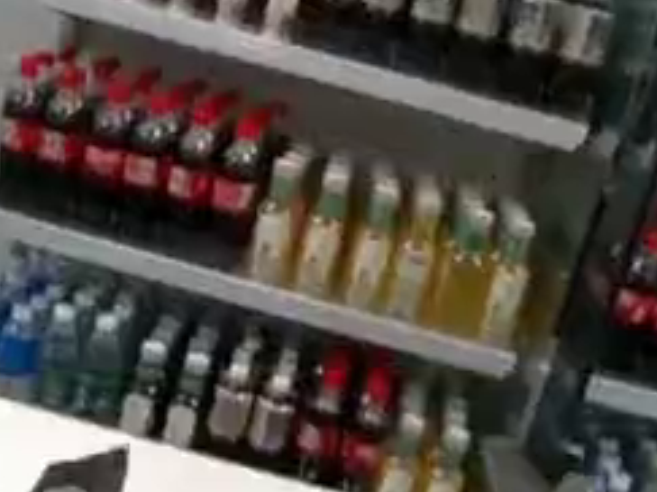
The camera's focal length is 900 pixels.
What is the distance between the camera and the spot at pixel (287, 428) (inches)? The spot at pixel (287, 428) sits about 57 inches away.
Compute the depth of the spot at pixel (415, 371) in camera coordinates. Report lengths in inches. 62 inches from the camera.
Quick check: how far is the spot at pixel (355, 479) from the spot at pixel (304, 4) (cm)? About 75 centimeters apart.
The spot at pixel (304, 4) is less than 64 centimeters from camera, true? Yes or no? No
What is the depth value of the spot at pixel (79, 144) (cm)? Depth: 137 centimeters.
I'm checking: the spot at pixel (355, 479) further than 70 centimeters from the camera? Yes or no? Yes
